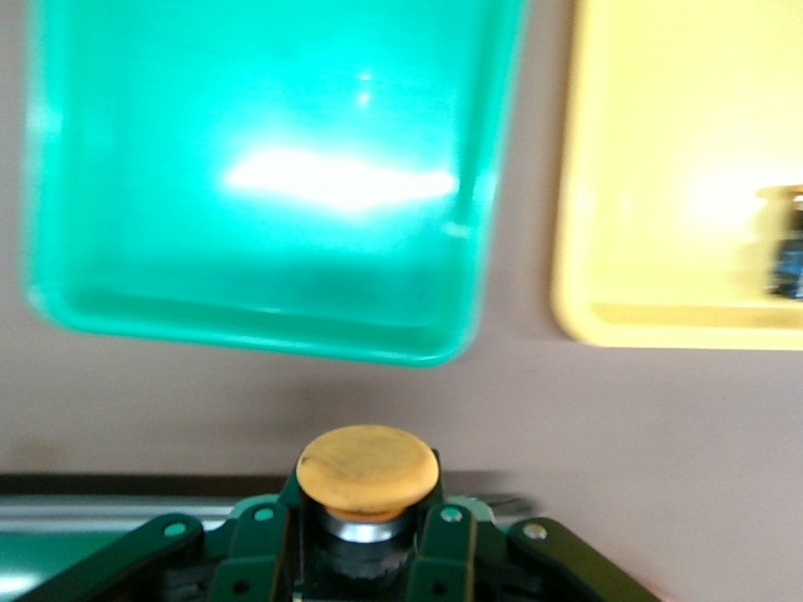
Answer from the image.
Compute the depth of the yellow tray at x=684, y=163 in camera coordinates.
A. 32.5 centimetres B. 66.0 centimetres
A. 32.5 centimetres

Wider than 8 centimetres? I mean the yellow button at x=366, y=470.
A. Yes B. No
B. No

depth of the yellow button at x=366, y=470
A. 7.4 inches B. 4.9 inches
B. 4.9 inches

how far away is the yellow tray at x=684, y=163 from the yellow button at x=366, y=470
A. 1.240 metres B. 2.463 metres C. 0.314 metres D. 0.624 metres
C. 0.314 metres

